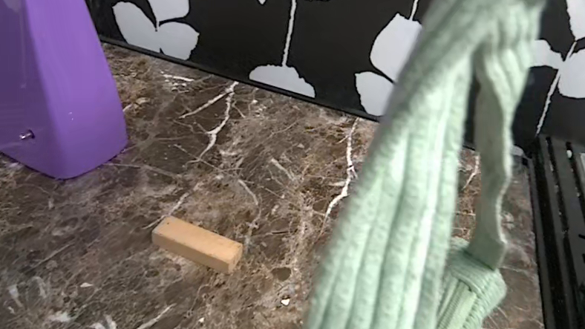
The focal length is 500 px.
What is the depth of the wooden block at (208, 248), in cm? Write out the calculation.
True size ~ 7.9 cm
Edges: (155, 228), (238, 260)
Apparent size = sqrt((238 - 155)**2 + (260 - 228)**2) = 89 px
Distance = focal length * true size / apparent size = 500 * 7.9 / 89 = 44.4 cm
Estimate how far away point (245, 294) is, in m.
0.419
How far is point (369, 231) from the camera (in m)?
0.075
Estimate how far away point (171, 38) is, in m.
0.788
